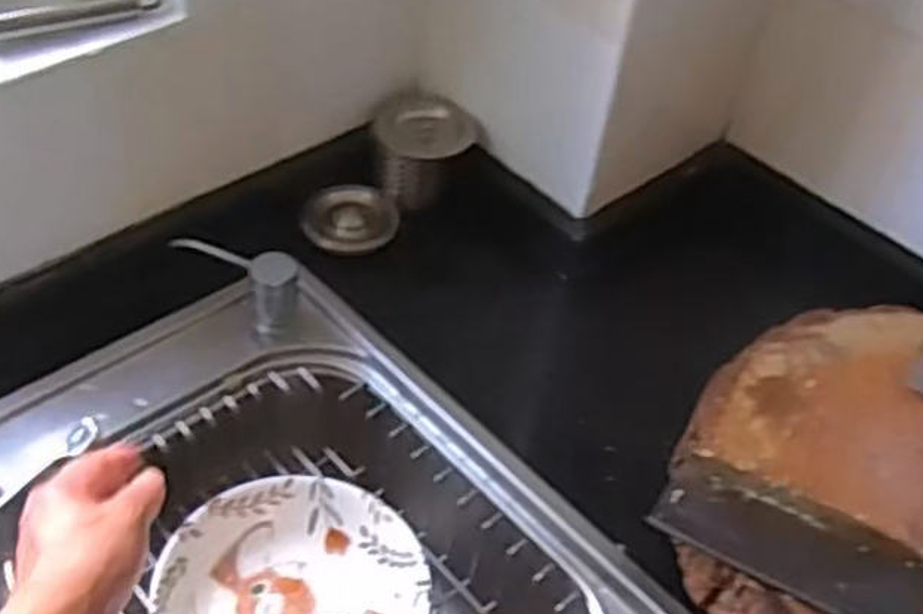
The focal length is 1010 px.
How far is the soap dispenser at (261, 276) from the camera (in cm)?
78.0
